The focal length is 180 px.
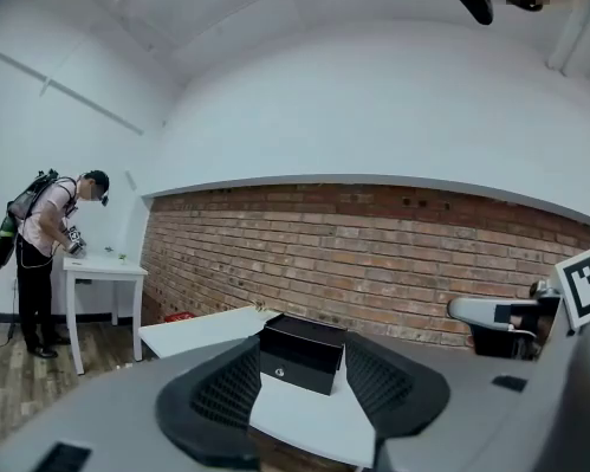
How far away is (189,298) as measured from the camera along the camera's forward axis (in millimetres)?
1146

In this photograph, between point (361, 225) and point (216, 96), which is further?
point (216, 96)

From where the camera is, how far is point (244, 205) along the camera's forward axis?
1.094 metres

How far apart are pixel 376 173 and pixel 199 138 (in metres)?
1.363

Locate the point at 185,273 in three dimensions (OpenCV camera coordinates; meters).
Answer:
(-0.830, 0.280, 1.211)

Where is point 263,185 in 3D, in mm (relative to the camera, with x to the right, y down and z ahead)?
(-195, -311, 1062)

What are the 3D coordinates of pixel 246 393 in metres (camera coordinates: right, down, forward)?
(-0.030, 0.093, 0.083)

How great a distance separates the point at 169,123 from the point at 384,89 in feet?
7.356

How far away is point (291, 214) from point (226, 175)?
0.471m

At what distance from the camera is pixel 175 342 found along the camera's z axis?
1.328ft

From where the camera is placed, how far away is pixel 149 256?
150.5 cm

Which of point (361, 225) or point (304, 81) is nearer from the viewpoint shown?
point (361, 225)

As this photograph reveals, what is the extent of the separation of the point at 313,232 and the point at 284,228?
0.168 metres

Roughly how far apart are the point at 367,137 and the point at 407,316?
800mm

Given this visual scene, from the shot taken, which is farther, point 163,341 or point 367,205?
point 367,205

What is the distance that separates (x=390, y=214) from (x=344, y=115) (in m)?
0.542

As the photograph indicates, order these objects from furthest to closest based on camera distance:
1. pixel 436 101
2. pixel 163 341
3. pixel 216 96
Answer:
1. pixel 216 96
2. pixel 436 101
3. pixel 163 341

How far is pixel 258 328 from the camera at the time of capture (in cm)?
63.4

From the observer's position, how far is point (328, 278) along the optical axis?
0.802 m

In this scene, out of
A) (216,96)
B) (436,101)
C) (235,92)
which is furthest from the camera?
(216,96)

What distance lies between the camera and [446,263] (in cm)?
60.9

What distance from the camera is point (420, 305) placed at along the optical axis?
0.619 m

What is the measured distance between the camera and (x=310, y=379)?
0.315m
